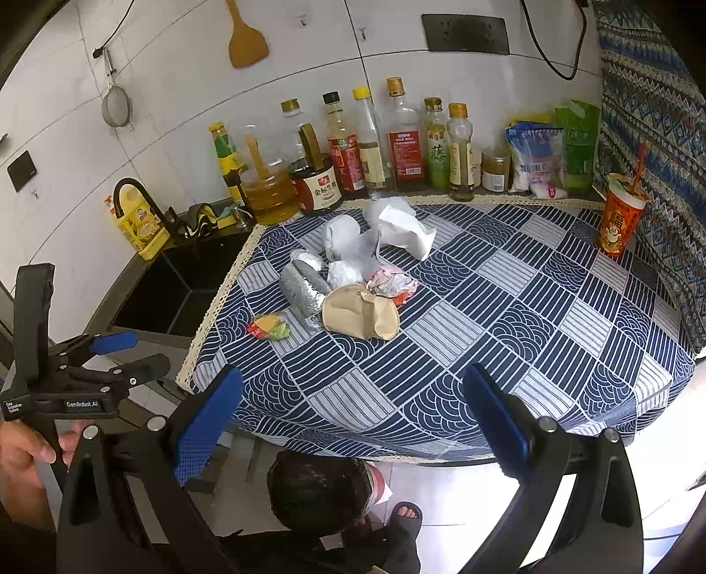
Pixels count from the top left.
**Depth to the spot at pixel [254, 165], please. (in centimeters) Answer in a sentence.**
The distance from the camera to the spot at pixel [254, 165] is 50.7 cm.

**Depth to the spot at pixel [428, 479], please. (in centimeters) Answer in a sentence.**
The distance from the camera to the spot at pixel [428, 479] is 85.4 cm.

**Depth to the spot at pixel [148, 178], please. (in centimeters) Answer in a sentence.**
The distance from the camera to the spot at pixel [148, 178] is 66.0 cm.

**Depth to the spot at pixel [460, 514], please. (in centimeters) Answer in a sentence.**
The distance from the camera to the spot at pixel [460, 514] is 72.2 cm.

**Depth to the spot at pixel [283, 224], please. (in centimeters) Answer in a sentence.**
The distance from the camera to the spot at pixel [283, 224] is 57.9 cm.

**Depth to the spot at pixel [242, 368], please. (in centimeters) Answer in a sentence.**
The distance from the camera to the spot at pixel [242, 368] is 34.9 cm.

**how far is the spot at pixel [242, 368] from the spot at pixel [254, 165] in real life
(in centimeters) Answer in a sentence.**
In the real scene, the spot at pixel [254, 165] and the spot at pixel [242, 368] are separated by 41.3 cm, point to point.

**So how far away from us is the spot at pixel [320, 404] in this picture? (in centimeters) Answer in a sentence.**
From the viewpoint of this photo, the spot at pixel [320, 404] is 29.1 cm away.

